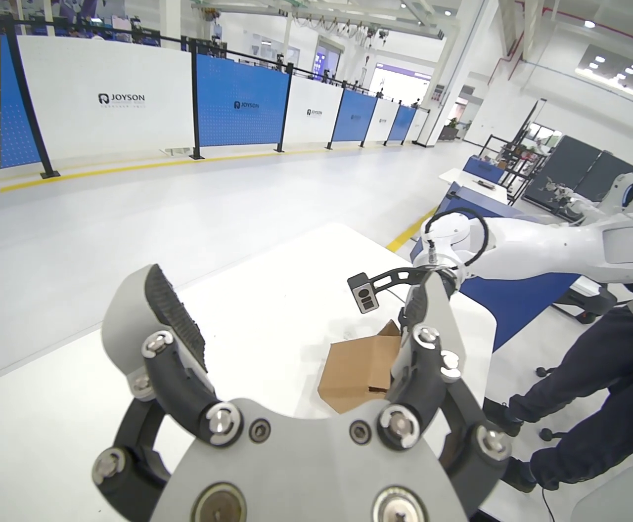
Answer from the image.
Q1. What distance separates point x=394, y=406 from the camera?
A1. ~6cm

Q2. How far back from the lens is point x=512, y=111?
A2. ~530cm

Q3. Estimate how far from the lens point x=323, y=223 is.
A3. ~225cm

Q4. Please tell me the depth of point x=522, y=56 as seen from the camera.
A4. ~484cm

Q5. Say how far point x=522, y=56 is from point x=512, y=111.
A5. ~124cm

